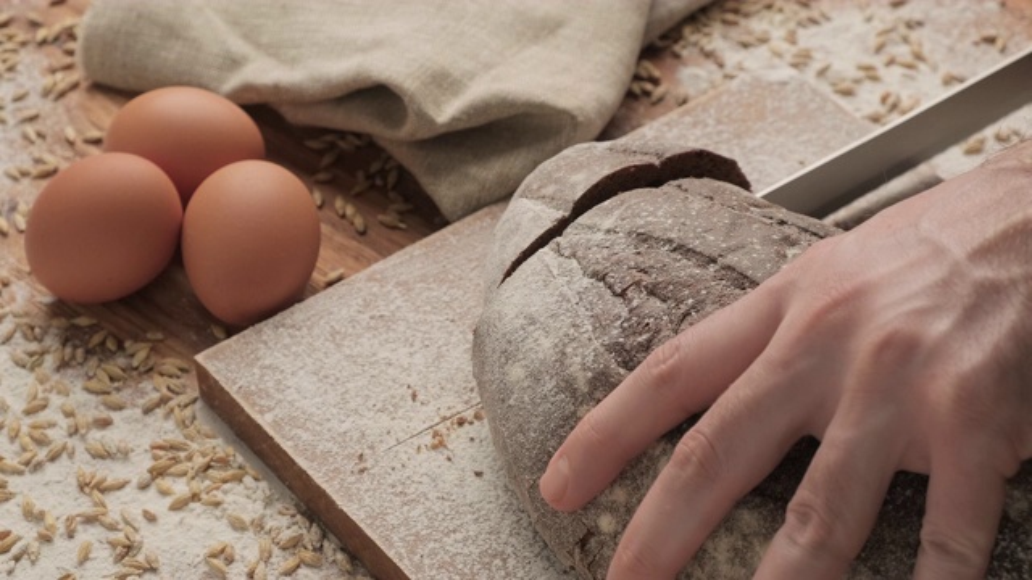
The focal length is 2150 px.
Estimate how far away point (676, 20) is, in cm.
86.4
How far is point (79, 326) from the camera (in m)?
0.727
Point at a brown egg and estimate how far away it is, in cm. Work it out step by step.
Pixel: (250, 240)
Opposite edges: (236, 324), (263, 161)
Apparent size = sqrt((263 - 236)^2 + (324 - 161)^2) = 165 px
Physical size ≈ 5.4 cm
Distance = focal length * physical size / apparent size = 2150 * 5.4 / 165 = 70.4 cm
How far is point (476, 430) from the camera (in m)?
0.666
